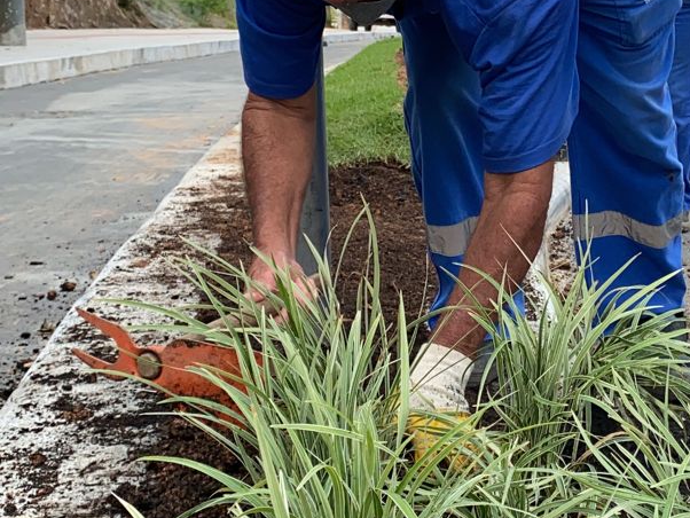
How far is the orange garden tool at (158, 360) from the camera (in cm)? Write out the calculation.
Edge pixels: (71, 350), (223, 389)
True size across the view ≈ 28.5 cm
Size in pixels = √((223 − 71)² + (389 − 350)²) = 157 px
Focal length ≈ 1420 px
Distance = focal length × true size / size in pixels = 1420 × 28.5 / 157 = 257.8 cm
